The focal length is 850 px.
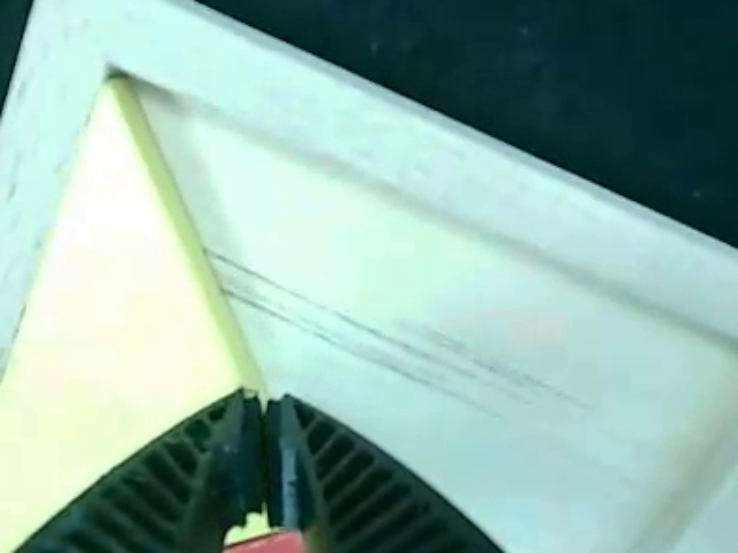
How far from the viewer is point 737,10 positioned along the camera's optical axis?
10.5 centimetres

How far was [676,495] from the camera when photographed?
13.0cm

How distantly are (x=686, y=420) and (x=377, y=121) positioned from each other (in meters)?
0.063

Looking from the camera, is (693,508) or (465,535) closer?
(465,535)

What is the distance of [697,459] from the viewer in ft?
0.420

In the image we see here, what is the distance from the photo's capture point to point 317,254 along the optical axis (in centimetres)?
11.4

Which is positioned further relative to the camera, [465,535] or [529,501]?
[529,501]

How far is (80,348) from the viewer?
0.118 metres

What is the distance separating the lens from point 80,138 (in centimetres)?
10.6

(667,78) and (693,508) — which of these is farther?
(693,508)

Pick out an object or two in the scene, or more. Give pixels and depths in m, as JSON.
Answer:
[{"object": "yellow triangle", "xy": [108, 343], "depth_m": 0.118}]

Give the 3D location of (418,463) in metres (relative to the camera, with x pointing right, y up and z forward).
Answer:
(0.007, -0.028, 0.128)

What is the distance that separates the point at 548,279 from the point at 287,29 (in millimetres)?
47

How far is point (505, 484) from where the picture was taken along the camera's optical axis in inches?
5.11

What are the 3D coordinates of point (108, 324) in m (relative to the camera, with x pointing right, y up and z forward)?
(-0.036, -0.007, 0.117)

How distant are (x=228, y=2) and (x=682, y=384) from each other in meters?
0.080

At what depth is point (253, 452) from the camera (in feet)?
0.393

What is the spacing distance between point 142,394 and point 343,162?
0.149 feet
